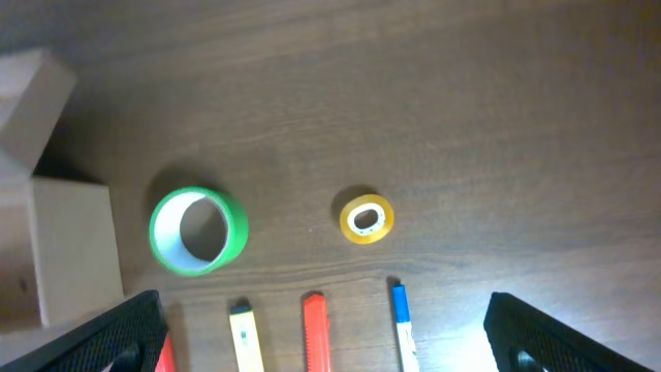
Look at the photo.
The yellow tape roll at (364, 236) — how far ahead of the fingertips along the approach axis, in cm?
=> around 23.2 centimeters
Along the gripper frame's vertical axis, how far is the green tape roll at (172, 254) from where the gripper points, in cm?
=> 14.3 centimeters down
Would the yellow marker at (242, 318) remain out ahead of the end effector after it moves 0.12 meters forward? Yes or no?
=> yes
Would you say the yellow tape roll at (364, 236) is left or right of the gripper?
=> right
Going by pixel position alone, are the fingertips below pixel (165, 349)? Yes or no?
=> no
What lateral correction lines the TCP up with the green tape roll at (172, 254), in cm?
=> 16.5 centimeters to the left
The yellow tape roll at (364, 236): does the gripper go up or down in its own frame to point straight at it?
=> down
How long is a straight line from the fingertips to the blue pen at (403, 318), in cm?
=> around 29.3 centimeters
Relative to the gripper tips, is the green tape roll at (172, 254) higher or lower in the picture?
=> higher
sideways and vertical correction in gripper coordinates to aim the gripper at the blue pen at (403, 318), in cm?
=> 7.9 centimeters to the right / 20.5 centimeters down
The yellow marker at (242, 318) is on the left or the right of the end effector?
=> left
